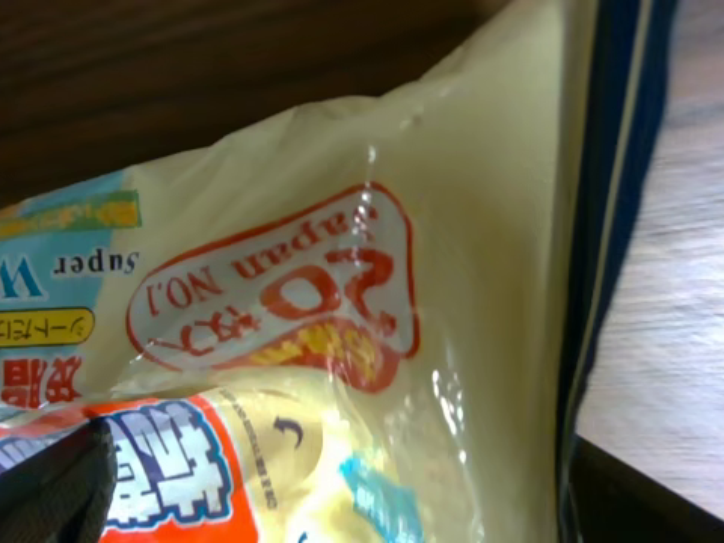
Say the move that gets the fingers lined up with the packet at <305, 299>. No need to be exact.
left 0.00 m / up 0.03 m

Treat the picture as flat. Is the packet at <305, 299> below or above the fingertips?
above

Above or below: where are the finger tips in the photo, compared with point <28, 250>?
below

